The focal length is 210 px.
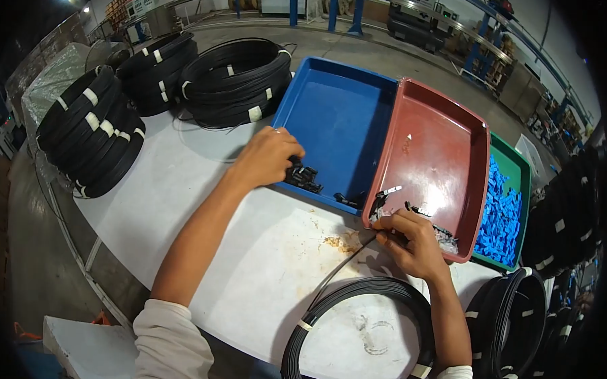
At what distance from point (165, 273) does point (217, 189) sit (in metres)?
0.151

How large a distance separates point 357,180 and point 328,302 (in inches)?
9.33

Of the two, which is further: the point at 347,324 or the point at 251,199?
the point at 251,199

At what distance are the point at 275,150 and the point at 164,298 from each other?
0.930ft

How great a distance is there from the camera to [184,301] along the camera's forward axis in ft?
0.754

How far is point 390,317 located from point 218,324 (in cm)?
29.9

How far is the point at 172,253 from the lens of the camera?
0.237 metres

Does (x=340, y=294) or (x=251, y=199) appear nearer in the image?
(x=340, y=294)

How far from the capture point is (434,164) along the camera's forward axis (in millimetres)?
388

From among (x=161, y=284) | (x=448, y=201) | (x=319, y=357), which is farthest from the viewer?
(x=448, y=201)

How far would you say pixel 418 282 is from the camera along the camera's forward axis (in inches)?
12.58

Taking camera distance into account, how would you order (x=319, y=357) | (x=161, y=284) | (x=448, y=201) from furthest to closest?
(x=448, y=201), (x=319, y=357), (x=161, y=284)

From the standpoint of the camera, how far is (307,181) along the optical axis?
407 millimetres

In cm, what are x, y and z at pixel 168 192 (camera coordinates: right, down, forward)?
(-29.6, 0.5, 38.7)

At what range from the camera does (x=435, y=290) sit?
238 millimetres

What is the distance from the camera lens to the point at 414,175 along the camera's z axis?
0.389 meters

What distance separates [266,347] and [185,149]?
0.473 meters

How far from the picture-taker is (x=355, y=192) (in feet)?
1.296

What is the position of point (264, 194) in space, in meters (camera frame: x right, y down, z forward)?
(-0.077, 0.010, 0.402)

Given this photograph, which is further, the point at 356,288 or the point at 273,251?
the point at 273,251

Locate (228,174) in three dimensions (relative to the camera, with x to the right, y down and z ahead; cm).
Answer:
(-11.5, -2.4, 30.6)

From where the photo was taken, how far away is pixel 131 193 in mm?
372

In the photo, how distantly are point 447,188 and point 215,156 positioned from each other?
527 mm
